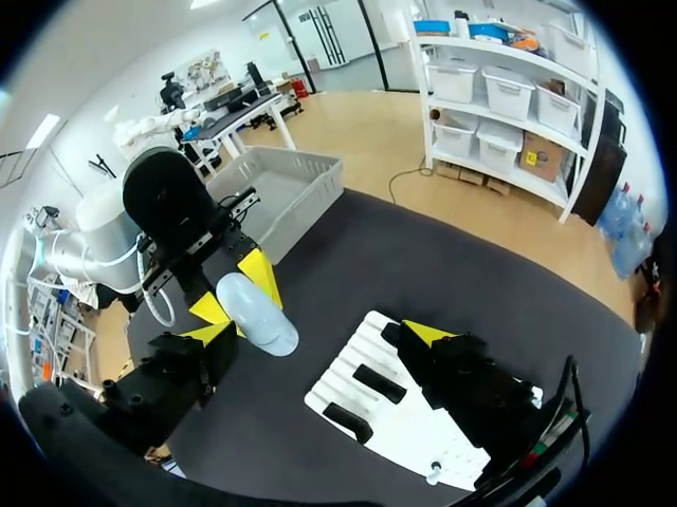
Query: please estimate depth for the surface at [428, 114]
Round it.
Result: Roughly 44in.
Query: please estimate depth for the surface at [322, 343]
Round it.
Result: Roughly 11in.
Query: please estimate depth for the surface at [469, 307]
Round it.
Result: Roughly 10in.
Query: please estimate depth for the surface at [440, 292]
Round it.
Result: Roughly 11in.
